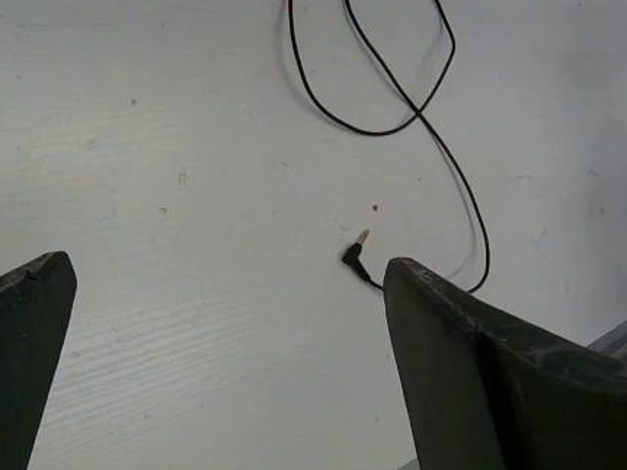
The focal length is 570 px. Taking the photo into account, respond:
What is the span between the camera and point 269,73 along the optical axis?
324mm

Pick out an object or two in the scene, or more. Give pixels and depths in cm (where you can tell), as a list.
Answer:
- cord (392, 42)
- plug (355, 253): 35.4 cm

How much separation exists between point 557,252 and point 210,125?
1.100ft

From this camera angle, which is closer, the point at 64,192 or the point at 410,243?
the point at 64,192

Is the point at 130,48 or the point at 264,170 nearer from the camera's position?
the point at 130,48

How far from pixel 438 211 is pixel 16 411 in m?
0.33

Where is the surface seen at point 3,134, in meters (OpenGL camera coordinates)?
(-0.134, 0.043, -0.232)

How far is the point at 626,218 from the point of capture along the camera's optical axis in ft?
1.91

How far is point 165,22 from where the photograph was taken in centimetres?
28.4

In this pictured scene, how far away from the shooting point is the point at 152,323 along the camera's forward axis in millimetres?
271

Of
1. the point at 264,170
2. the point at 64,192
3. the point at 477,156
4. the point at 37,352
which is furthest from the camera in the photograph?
the point at 477,156

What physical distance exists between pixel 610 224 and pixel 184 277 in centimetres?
43.9

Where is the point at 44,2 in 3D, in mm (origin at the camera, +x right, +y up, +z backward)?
(-124, 107, -245)

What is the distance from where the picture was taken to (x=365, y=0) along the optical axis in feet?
1.24

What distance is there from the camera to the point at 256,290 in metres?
0.31

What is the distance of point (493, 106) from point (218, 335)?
0.963 ft

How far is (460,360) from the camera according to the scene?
4.02 inches

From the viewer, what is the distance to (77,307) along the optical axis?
0.25 metres
